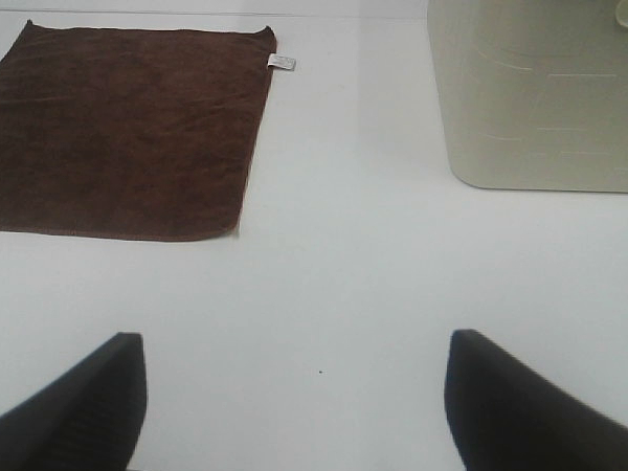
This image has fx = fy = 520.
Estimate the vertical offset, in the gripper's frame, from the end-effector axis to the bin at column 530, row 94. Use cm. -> up: 2.9 centimetres
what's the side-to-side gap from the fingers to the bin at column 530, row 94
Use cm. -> right: 17.7 centimetres
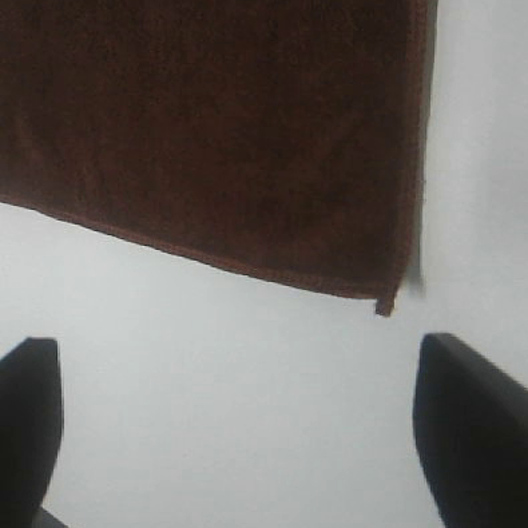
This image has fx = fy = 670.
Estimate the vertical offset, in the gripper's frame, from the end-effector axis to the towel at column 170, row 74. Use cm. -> up: 3.0 centimetres
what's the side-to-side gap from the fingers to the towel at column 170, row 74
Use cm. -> left: 2.2 centimetres
